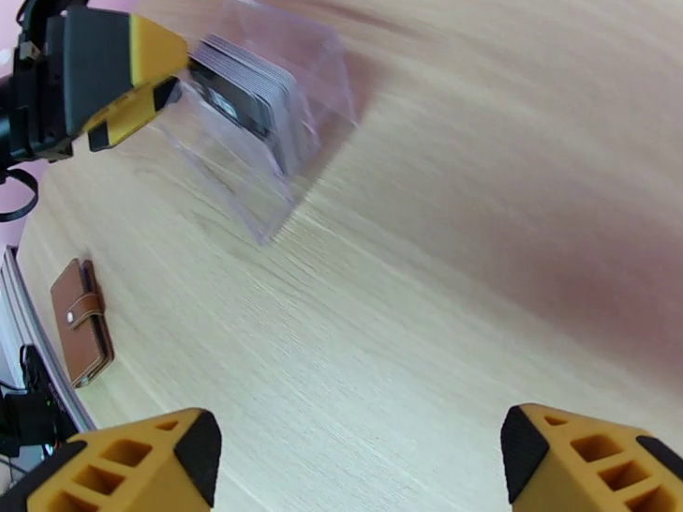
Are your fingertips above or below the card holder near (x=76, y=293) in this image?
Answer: Below.
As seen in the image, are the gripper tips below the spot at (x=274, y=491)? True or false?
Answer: False.
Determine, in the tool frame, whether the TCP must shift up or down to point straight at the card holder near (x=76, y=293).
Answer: Down.
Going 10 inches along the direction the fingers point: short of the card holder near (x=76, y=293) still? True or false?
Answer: False.
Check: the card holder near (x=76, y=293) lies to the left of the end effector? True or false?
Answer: True.
